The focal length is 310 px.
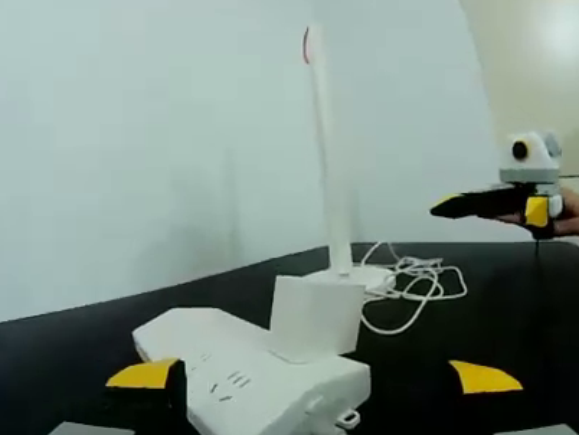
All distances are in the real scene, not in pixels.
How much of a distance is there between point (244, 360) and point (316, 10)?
108.8 cm

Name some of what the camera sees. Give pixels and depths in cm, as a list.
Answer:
- desk lamp (329, 159): 45.4 cm
- black table (537, 316): 21.7 cm
- plug adapter (314, 316): 17.6 cm
- power strip (257, 389): 14.6 cm

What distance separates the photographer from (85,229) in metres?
0.47

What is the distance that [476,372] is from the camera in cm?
8.3

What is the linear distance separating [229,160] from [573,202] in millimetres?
662

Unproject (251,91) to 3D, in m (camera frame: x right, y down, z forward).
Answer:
(-0.102, -0.322, 0.731)

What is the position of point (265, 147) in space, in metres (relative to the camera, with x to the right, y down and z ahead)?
(-0.062, -0.178, 0.763)

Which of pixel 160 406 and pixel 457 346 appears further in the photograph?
pixel 457 346

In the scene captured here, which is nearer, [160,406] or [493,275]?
[160,406]

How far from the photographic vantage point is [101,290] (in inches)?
19.13

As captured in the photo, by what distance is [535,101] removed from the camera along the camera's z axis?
1.560 ft

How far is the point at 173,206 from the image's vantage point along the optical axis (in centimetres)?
59.7

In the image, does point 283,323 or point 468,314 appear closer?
point 283,323

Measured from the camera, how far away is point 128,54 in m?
0.52

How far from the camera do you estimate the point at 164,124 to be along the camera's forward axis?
1.905 feet

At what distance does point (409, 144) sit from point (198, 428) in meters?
0.76

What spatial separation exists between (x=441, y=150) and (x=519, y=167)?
0.40m

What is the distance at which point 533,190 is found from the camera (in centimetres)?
27.6
